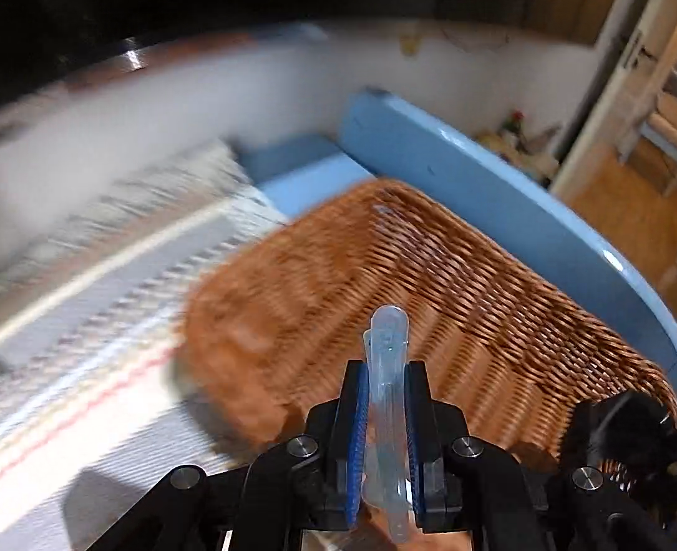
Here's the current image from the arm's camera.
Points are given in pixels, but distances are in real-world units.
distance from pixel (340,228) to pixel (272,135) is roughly 18 cm
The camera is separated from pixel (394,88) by 45 cm.
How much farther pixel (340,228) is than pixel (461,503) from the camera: 19 cm.
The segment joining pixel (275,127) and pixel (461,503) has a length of 38 cm.
